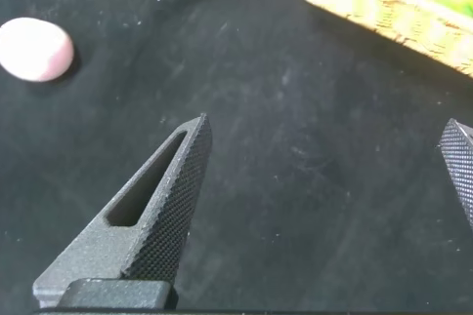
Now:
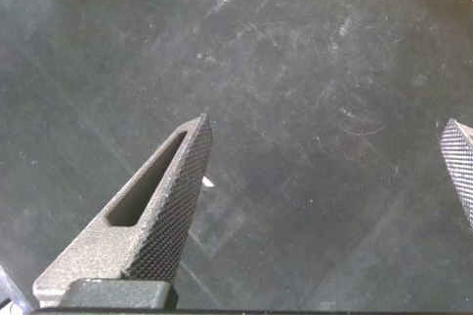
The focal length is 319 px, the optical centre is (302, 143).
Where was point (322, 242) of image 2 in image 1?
[293, 271]
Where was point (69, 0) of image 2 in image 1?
[41, 86]
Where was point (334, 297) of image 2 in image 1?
out of view
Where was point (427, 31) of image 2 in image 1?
[356, 70]
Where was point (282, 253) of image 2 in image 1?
[258, 287]
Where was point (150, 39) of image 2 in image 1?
[117, 111]
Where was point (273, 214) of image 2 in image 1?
[245, 253]
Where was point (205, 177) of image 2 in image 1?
hidden
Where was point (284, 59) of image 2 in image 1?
[238, 111]
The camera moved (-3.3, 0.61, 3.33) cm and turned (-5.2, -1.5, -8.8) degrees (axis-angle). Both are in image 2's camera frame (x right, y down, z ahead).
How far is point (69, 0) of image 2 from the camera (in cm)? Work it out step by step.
Match in image 1: (41, 86)
Lens distortion: small
With the camera's turn undone = (41, 86) rotated by (5.2, 1.5, 8.8) degrees = (62, 18)
Shift in y = 18 − 0 = 18 px
Pixels from centre = 18 − 143 = -125 px
Depth = (focal length × move down − pixels from centre × move ahead) / shift = (319 × 0.61 − (-125) × 3.33) / 18 = (194.59 − (-416.25)) / 18 = 610.84 / 18 = 33.9 cm
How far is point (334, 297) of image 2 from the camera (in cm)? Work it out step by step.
Match in image 1: out of view, so can't triangulate
Estimated depth ≈ 24.9 cm
